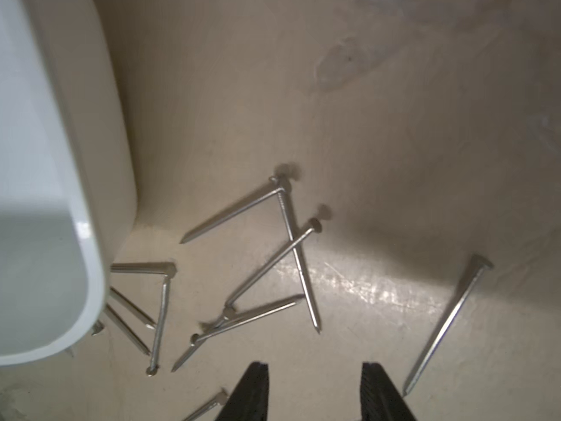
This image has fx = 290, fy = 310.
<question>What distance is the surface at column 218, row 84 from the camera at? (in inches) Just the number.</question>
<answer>5</answer>
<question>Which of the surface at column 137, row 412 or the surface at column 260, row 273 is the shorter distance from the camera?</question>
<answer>surface at column 260, row 273</answer>
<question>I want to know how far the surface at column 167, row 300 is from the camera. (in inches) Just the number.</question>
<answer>7</answer>
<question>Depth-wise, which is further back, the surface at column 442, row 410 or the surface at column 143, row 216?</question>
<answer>surface at column 143, row 216</answer>
